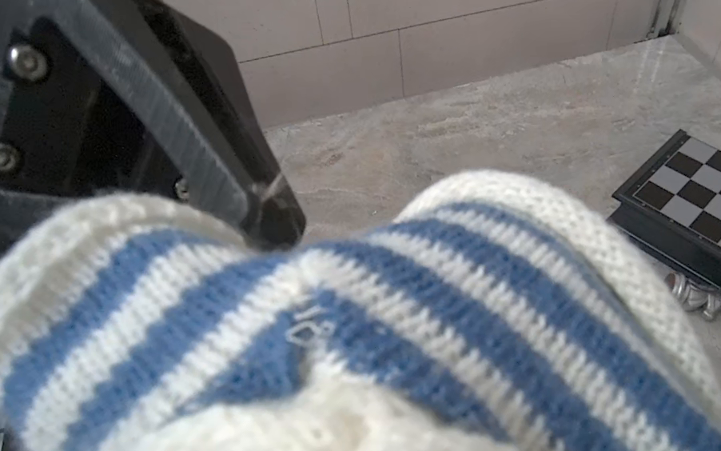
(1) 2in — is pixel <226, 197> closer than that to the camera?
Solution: no
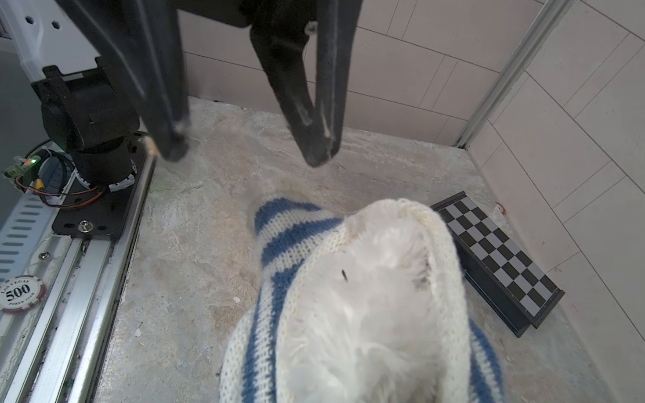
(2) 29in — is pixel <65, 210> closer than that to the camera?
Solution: yes
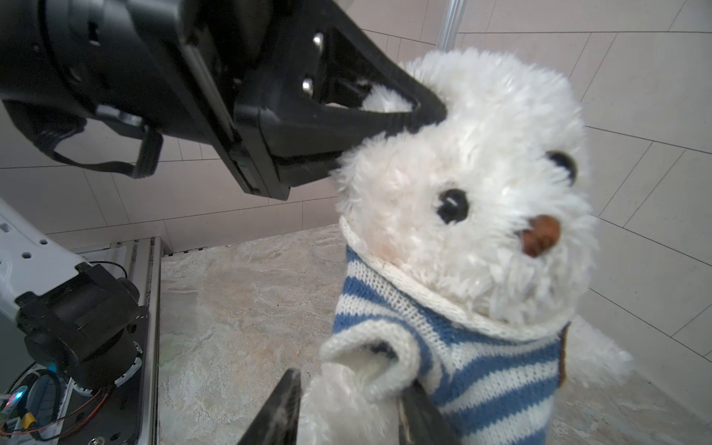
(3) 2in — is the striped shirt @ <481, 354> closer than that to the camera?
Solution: no
